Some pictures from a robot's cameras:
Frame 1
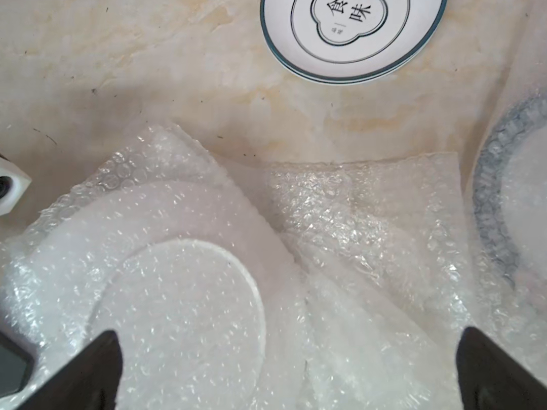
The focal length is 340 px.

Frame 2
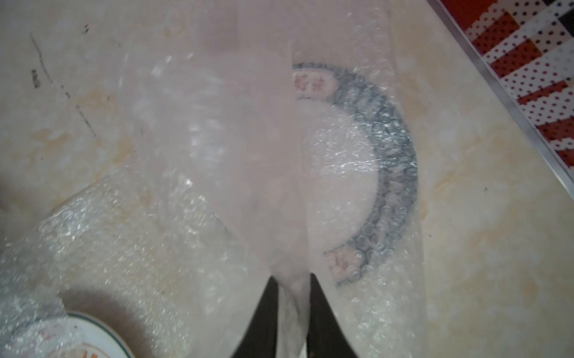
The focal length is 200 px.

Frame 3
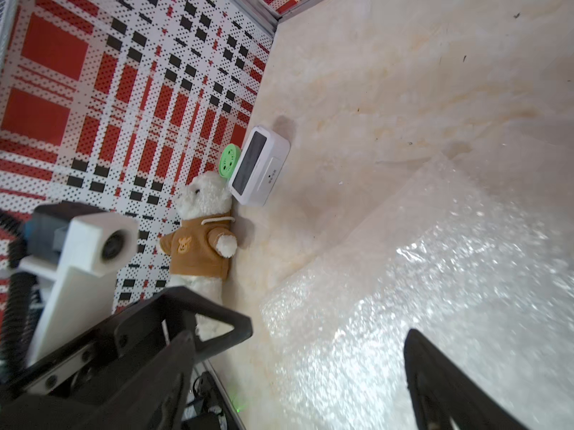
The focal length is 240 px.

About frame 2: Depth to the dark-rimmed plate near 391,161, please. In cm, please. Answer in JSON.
{"estimate_cm": 17.6}

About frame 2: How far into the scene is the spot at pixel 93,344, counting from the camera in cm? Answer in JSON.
{"estimate_cm": 20.0}

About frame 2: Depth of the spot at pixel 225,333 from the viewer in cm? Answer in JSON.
{"estimate_cm": 19.0}

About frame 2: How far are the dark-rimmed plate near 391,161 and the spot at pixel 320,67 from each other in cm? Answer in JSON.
{"estimate_cm": 10.2}

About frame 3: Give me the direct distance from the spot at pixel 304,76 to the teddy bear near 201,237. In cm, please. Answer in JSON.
{"estimate_cm": 35.6}

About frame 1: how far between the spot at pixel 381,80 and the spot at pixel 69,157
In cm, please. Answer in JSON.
{"estimate_cm": 35.3}

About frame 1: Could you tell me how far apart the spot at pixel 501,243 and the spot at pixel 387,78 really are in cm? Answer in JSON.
{"estimate_cm": 16.3}

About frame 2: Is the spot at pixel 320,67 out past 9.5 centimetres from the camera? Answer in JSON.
{"estimate": true}

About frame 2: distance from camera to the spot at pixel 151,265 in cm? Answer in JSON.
{"estimate_cm": 20.0}

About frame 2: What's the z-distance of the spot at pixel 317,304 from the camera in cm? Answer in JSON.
{"estimate_cm": 7.1}

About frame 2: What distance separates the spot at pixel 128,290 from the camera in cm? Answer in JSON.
{"estimate_cm": 20.1}

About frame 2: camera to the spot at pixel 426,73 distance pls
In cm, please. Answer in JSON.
{"estimate_cm": 18.7}

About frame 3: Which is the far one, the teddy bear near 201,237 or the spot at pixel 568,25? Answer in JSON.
{"estimate": "teddy bear near 201,237"}

